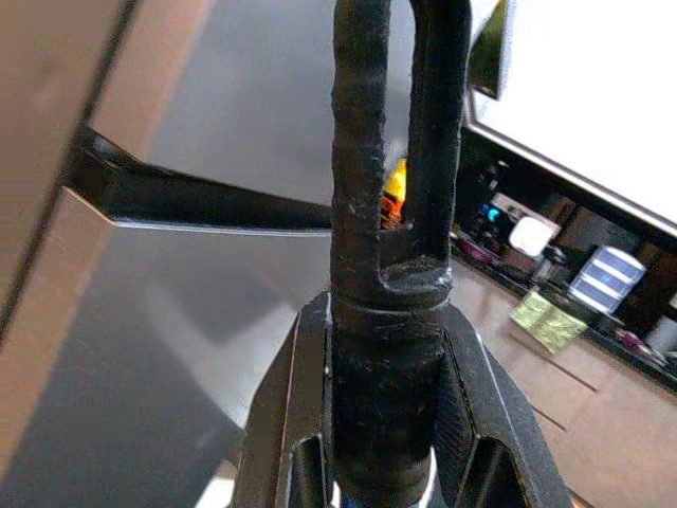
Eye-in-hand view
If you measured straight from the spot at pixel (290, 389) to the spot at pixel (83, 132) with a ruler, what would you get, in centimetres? 31.1 cm.
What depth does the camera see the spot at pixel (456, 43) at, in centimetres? 6.5 cm.
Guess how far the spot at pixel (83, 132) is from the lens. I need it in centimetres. 30.6 cm.
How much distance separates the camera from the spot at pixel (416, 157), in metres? 0.071 m.
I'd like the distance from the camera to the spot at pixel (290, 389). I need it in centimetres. 7.1 cm.
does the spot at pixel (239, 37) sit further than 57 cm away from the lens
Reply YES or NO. NO.
